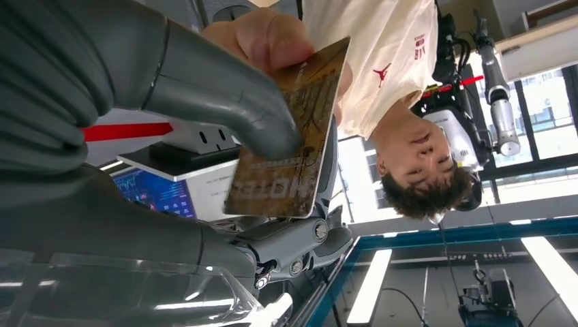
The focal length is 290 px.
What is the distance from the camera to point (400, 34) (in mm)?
664

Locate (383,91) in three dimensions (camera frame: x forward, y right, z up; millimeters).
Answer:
(734, 238, 189)

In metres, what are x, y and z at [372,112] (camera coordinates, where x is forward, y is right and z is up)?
(0.751, 0.215, 0.141)

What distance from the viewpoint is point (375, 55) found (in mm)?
668

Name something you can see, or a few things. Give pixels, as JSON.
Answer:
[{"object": "gold room key card", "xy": [304, 176]}]

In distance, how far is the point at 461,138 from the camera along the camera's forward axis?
5.153 feet

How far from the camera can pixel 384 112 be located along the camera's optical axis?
0.766 meters

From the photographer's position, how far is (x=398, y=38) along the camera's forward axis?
0.667 meters

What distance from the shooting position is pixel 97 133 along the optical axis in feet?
2.954

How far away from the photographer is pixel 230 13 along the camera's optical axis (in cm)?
206.4

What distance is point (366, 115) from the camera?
2.462 feet
